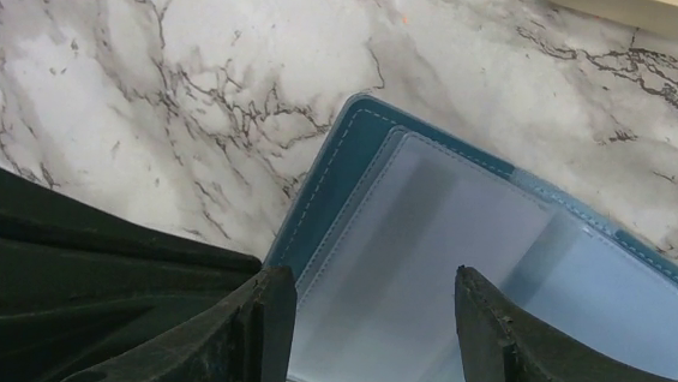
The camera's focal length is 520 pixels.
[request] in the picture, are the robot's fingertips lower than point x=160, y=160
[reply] Yes.
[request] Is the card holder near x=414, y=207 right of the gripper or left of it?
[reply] Right, judging by the image.
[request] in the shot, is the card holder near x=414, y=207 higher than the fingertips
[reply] Yes.
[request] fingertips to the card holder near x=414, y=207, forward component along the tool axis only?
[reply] About 0.016 metres along the axis.
